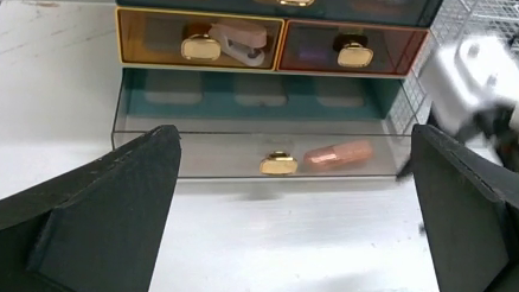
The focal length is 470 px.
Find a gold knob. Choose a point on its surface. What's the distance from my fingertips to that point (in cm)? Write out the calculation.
Where the fingertips would meet: at (292, 134), depth: about 14.9 cm
Gold knob: at (279, 163), depth: about 47.0 cm
Ahead = object depth - fingertip depth = 47.0 - 14.9 = 32.1 cm
Right of the fingertips: about -2.6 cm
Down from the fingertips: about 6.4 cm
Total distance = sqrt(ahead^2 + right^2 + down^2) = sqrt(32.1^2 + (-2.6)^2 + 6.4^2) = 32.8 cm
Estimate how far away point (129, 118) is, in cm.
52.9
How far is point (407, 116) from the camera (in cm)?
58.9
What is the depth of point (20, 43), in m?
0.591
